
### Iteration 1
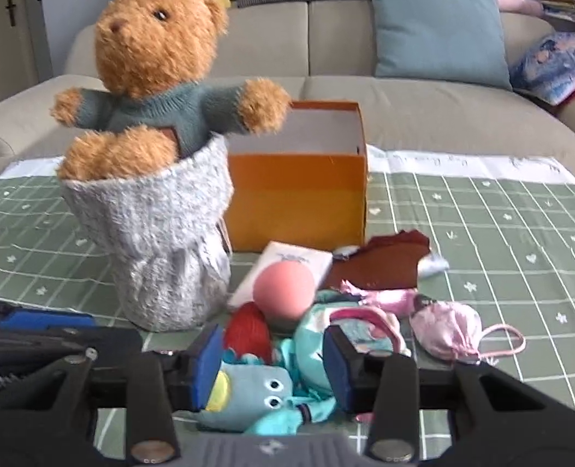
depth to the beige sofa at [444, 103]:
88.6 cm

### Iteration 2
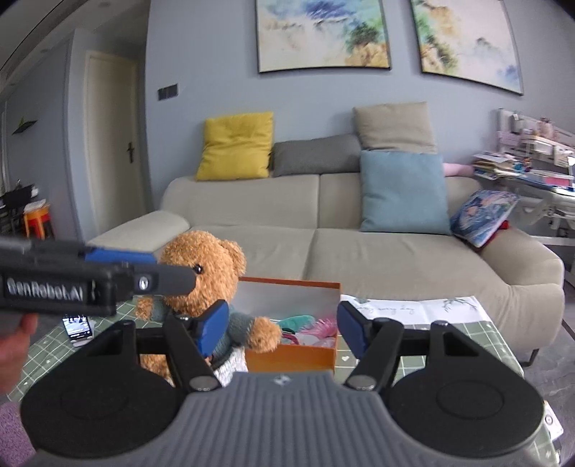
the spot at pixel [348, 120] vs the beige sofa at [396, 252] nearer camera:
The beige sofa at [396, 252]

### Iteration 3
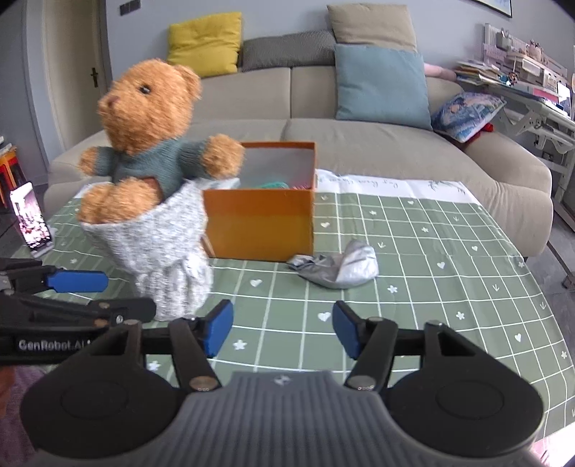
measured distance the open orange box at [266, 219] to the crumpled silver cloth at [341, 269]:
11.6 cm

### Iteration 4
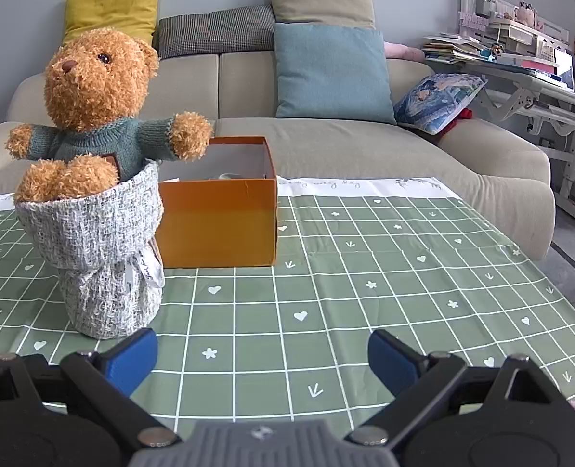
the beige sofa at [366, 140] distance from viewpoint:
98.4 cm
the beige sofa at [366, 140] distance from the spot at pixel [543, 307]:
70.6 cm
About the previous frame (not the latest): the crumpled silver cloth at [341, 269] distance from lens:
33.5 cm
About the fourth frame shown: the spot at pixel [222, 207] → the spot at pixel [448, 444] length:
37.1 cm
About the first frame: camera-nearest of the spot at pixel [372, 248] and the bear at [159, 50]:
The bear at [159, 50]
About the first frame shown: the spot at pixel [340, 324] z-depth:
33.2 cm
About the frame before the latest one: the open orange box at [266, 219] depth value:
34.9 cm
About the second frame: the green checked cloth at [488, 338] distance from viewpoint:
46.4 cm
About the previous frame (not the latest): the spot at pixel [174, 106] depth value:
23.1 cm
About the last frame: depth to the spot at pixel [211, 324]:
35.6 cm
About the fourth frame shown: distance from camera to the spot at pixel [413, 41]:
146.7 cm
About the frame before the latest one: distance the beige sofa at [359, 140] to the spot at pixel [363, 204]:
39.2 cm
